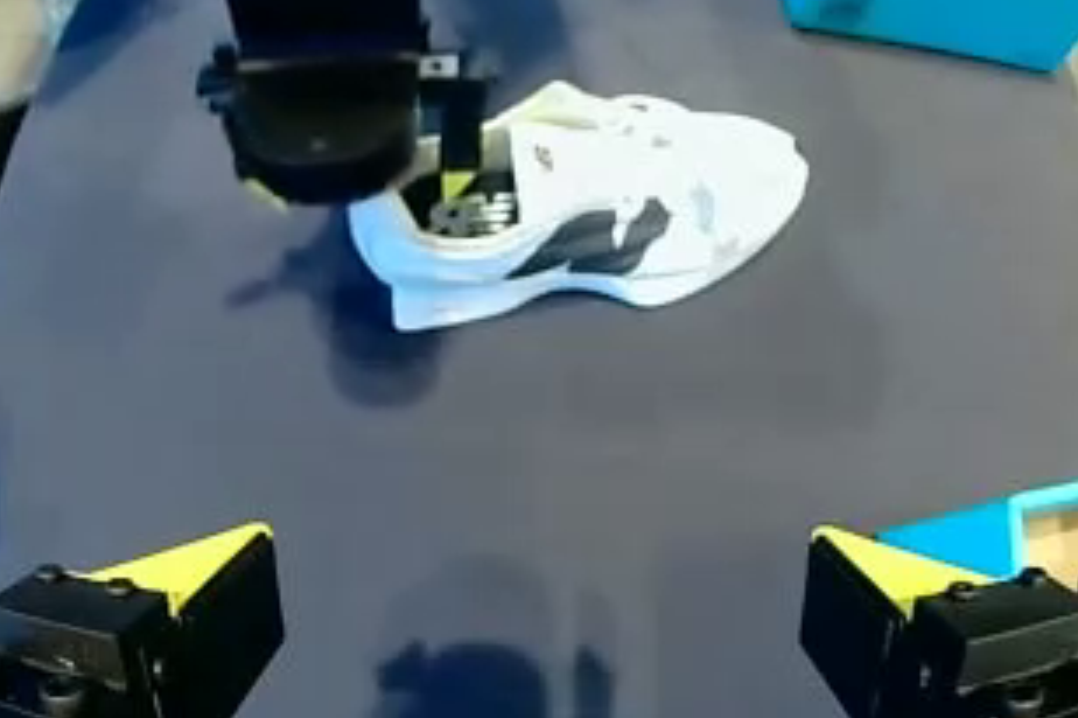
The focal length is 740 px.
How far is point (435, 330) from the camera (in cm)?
45.0
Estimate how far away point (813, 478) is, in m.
0.43
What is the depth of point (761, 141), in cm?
45.1
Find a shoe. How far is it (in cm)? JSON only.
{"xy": [631, 197], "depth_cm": 40.3}
